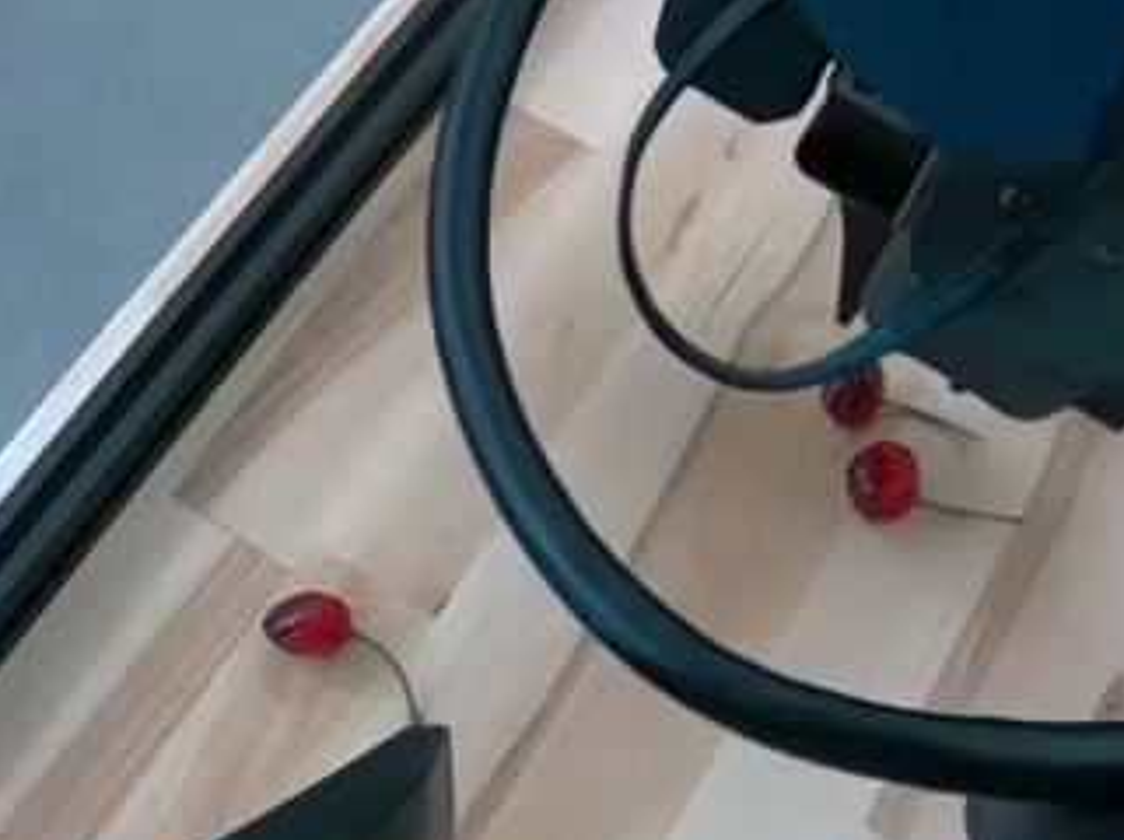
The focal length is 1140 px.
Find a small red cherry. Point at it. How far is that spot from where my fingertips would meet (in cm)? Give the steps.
Where the fingertips would meet: pixel (716, 777), depth ~ 11.0 cm
Small red cherry: pixel (309, 621), depth ~ 30.8 cm
Forward = object depth - fingertip depth = 30.8 - 11.0 = 19.8 cm
Right of the fingertips ~ -9.2 cm
Down from the fingertips ~ -0.8 cm
Straight-line distance = sqrt(forward**2 + right**2 + down**2) = sqrt(19.8**2 + (-9.2)**2 + (-0.8)**2) = 21.8 cm
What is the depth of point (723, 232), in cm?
37.0
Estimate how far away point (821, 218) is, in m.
0.372
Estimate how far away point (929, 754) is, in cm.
8.6
